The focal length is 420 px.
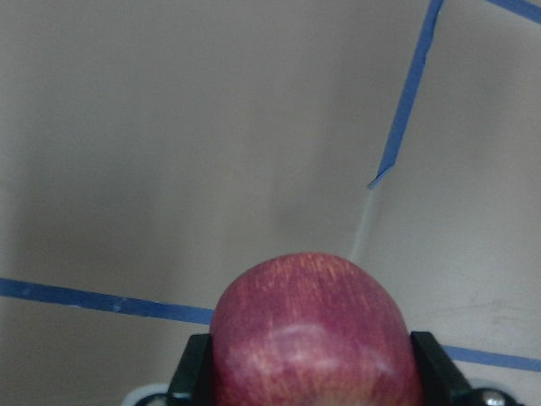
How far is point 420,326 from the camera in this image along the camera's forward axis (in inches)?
11.61

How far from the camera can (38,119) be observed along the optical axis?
0.742 ft

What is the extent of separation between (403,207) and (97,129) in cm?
19.4

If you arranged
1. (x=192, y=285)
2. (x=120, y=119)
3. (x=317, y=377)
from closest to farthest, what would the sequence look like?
(x=317, y=377) < (x=120, y=119) < (x=192, y=285)

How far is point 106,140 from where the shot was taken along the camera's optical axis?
23.5 cm

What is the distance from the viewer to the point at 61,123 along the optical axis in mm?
229

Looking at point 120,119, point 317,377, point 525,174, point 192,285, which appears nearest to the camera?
point 317,377

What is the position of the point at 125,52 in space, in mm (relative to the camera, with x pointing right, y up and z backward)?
(-79, 82, -230)

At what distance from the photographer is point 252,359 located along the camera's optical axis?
122 millimetres

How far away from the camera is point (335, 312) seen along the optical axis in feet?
0.424

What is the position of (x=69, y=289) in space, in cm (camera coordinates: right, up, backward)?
(-11.4, -4.9, -24.3)

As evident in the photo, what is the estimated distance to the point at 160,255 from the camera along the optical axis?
0.821ft

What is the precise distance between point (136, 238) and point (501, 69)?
25.7cm

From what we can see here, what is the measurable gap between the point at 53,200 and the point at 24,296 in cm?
5.7

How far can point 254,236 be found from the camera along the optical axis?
26.0 cm

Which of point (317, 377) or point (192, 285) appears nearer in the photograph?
point (317, 377)

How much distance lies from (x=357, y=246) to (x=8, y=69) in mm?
223

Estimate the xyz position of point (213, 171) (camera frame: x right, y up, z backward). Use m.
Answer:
(-0.034, 0.019, -0.249)

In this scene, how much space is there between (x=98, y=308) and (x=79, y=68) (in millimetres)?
135

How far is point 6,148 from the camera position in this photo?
0.225 m

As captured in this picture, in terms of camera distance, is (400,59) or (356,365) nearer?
(356,365)

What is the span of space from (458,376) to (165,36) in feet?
0.695

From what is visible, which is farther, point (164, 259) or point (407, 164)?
point (407, 164)
